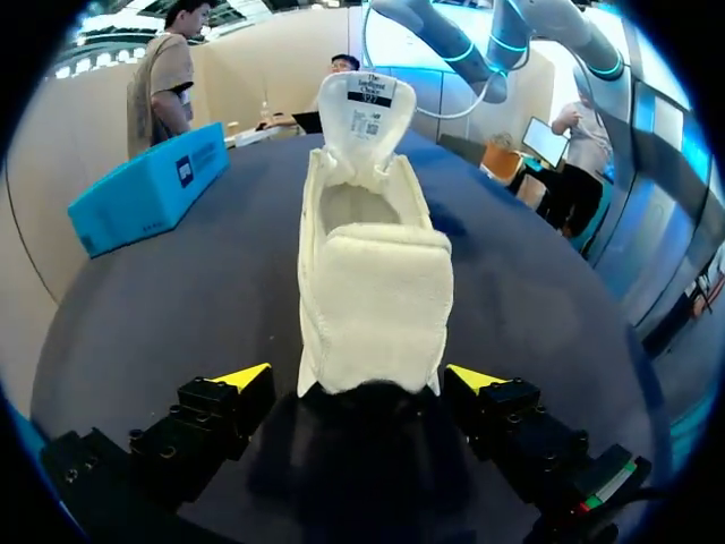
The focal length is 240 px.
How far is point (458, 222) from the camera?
30.2cm

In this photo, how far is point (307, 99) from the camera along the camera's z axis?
5.578ft

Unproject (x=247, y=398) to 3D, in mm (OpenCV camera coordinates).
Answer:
(-42, 45, 74)

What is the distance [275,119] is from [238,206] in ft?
5.431

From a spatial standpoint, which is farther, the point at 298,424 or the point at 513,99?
the point at 513,99

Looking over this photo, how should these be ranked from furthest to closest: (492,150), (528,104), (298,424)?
(528,104), (492,150), (298,424)

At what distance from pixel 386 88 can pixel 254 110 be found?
2.430 metres

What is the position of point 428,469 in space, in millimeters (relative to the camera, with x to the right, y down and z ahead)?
(41, 117, 106)

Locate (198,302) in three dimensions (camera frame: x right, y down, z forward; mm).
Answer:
(-162, 25, 200)

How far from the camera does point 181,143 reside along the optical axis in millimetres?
304

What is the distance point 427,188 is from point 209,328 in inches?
14.91

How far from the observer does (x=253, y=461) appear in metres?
0.107

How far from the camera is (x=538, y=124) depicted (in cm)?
155.2

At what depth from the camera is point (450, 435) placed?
121 mm

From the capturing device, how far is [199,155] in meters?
0.385

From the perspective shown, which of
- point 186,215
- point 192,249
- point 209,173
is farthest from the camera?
point 209,173

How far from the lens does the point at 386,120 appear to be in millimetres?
155

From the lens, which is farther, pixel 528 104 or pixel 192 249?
pixel 528 104

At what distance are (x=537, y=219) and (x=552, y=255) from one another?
0.112 metres

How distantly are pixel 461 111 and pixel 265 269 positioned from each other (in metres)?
2.109

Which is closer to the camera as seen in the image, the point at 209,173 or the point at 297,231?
the point at 297,231

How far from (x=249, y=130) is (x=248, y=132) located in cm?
4.2

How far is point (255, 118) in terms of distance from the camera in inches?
71.21
